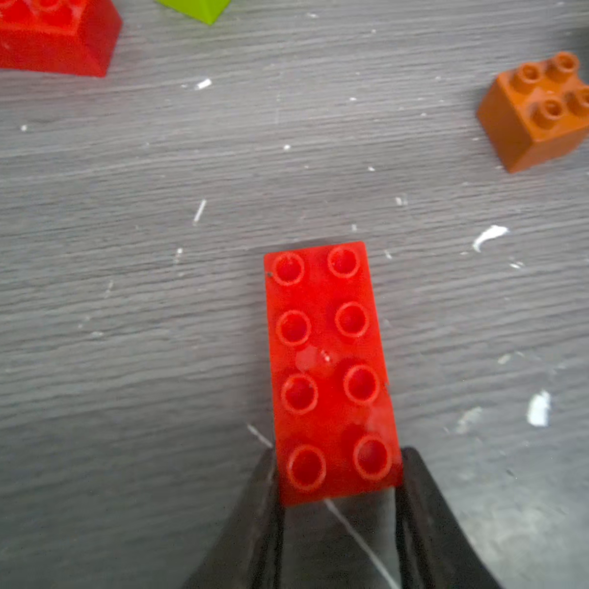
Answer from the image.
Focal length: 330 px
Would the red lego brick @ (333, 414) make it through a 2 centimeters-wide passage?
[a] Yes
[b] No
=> [b] No
